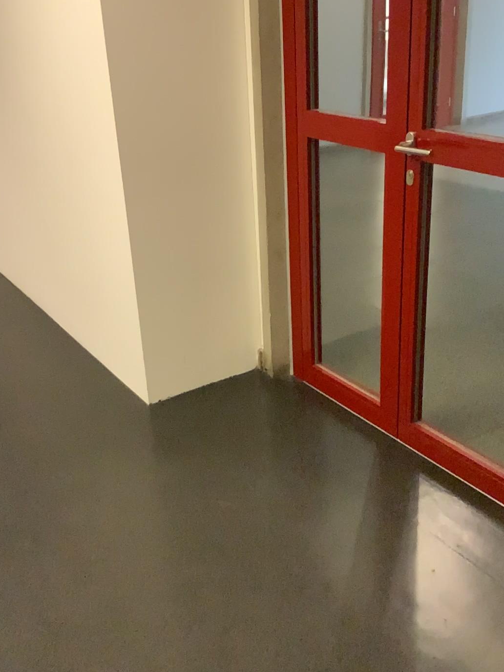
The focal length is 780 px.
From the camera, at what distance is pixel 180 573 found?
2206 mm

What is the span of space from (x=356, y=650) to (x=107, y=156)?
179 cm

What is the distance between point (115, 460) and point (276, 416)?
2.07 ft

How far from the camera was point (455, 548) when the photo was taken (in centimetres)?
225

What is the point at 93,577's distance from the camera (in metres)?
2.21

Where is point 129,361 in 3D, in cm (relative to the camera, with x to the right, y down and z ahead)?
(-49, 10, 312)

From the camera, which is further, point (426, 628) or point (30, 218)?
point (30, 218)

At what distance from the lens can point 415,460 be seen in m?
2.65

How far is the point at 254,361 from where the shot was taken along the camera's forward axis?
3277mm

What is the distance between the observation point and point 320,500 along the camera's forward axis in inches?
98.0

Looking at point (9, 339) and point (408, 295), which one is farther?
point (9, 339)

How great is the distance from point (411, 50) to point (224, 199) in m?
0.98

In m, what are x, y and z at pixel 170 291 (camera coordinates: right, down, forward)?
(-0.32, -0.17, 2.99)

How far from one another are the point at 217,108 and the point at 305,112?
1.13ft

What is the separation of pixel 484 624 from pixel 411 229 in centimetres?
115

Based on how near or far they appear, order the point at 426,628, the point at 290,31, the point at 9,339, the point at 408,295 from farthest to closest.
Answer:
the point at 9,339 > the point at 290,31 > the point at 408,295 > the point at 426,628

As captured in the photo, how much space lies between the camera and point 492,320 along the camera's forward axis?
145 inches

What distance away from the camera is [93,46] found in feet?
8.44

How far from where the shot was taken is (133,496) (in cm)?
255

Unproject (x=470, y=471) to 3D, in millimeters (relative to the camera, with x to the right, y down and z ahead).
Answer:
(699, 432, 2509)

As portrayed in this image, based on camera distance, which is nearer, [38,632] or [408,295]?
[38,632]

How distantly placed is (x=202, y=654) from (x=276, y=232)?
159 centimetres

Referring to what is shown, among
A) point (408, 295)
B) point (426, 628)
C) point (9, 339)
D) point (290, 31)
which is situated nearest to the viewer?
point (426, 628)
